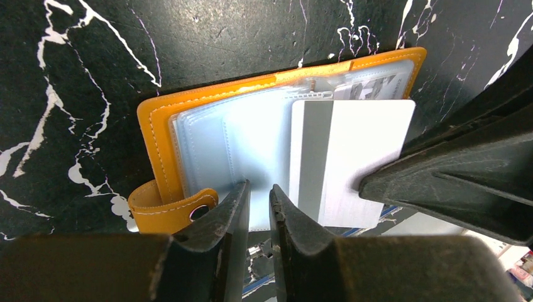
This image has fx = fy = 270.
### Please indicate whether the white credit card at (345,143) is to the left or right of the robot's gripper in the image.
right

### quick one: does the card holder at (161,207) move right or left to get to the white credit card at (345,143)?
right

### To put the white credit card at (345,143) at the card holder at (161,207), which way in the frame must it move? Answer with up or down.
down

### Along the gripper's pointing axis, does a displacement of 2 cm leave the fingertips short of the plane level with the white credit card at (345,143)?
no

